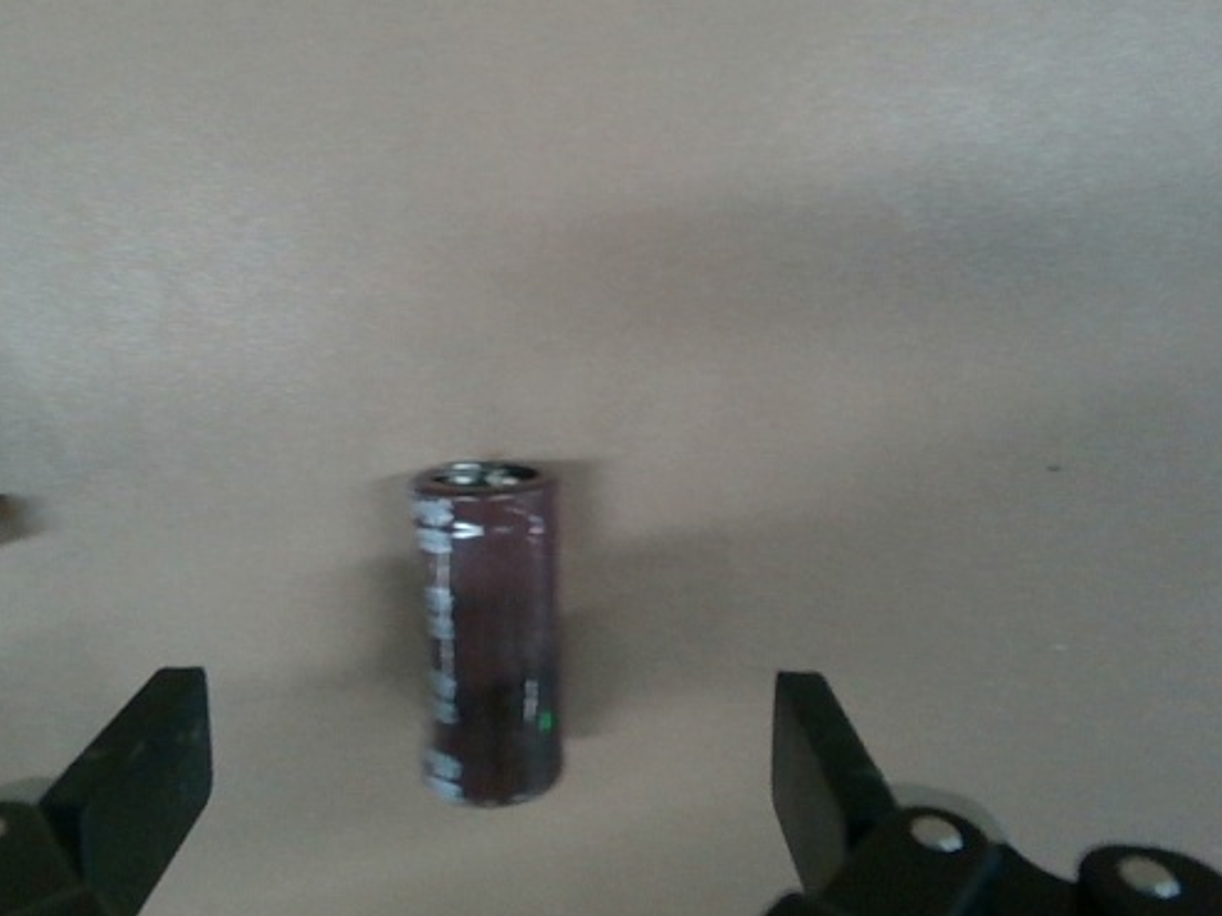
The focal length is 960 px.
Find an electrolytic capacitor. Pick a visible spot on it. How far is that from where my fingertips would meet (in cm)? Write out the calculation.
Where the fingertips would meet: pixel (490, 722), depth ~ 16.4 cm
Electrolytic capacitor: pixel (490, 635), depth ~ 17.9 cm
Forward = object depth - fingertip depth = 17.9 - 16.4 = 1.5 cm
Right of the fingertips ~ -0.1 cm
Down from the fingertips ~ -1.1 cm
Distance = sqrt(forward**2 + right**2 + down**2) = sqrt(1.5**2 + (-0.1)**2 + (-1.1)**2) = 1.9 cm
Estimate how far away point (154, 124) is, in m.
0.198
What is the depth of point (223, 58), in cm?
19.7
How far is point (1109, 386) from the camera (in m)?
0.203
